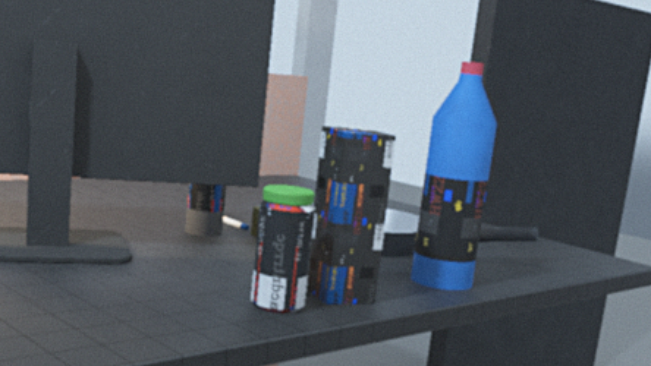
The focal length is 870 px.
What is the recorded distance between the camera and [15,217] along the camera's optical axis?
4.483ft

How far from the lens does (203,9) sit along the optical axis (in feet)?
3.977

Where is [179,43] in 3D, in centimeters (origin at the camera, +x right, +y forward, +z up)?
(-20.1, 120.8, 19.1)

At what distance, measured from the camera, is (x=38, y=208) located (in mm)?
1153

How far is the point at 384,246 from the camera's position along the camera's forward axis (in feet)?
4.459

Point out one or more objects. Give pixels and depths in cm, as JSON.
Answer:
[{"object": "box", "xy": [349, 214], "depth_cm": 105.8}, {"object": "jar", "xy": [283, 248], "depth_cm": 99.3}, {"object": "monitor", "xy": [32, 44], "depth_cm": 111.8}, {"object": "bottle", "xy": [455, 185], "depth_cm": 118.7}]

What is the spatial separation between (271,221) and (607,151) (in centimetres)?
184.7

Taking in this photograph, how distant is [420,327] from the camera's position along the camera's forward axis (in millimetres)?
1084

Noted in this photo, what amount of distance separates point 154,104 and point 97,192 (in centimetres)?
51.2

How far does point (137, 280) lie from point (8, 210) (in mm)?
445

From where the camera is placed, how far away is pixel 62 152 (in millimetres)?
1152

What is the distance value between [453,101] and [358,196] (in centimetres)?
22.7

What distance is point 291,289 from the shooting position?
39.49 inches

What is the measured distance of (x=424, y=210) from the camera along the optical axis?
1218 millimetres

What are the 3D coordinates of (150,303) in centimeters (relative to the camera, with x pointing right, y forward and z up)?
(-20.2, 99.0, -13.9)
